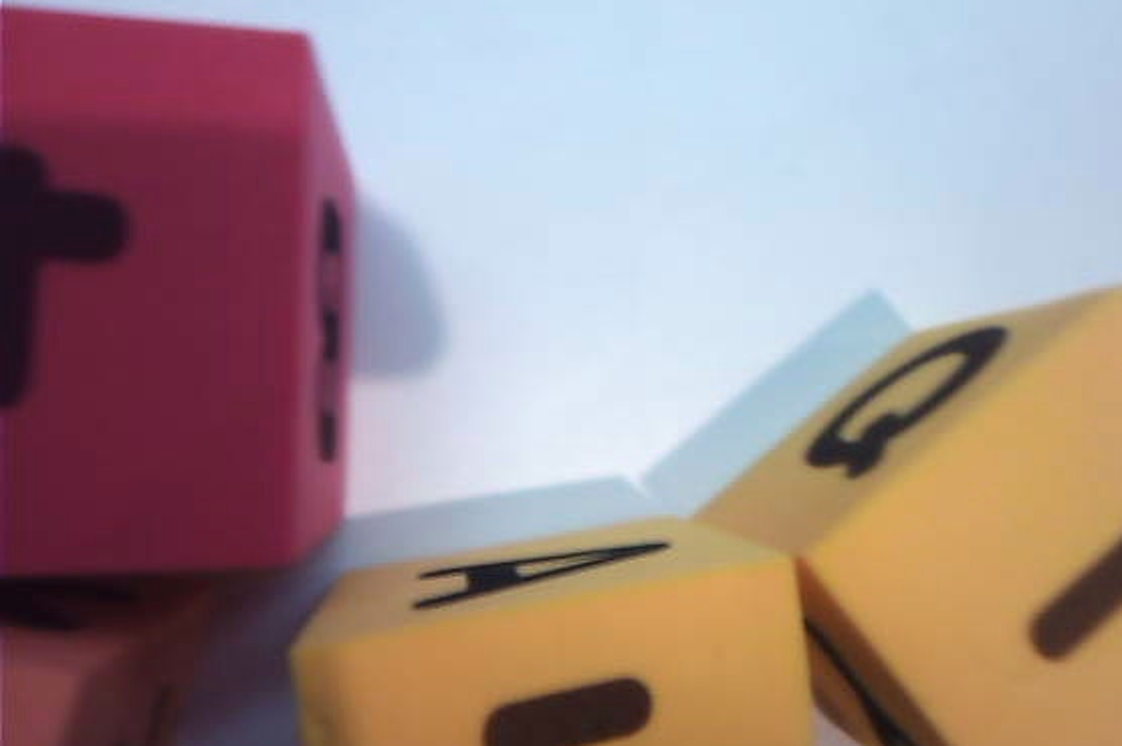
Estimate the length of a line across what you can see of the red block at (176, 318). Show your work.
Real size ≈ 4.9 cm
Opposite edges: (176, 25), (176, 569)
Size in pixels = 569 - 25 = 544 px
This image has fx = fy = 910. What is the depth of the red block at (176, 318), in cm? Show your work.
Distance from the camera = focal length * real size / size in pixels = 910 * 4.9 / 544 = 8.2 cm
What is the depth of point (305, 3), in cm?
13.3
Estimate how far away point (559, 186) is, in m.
0.142
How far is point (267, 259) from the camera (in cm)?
8.4
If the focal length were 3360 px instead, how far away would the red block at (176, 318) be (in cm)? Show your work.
Distance from the camera = focal length * real size / size in pixels = 3360 * 4.9 / 544 = 30.3 cm
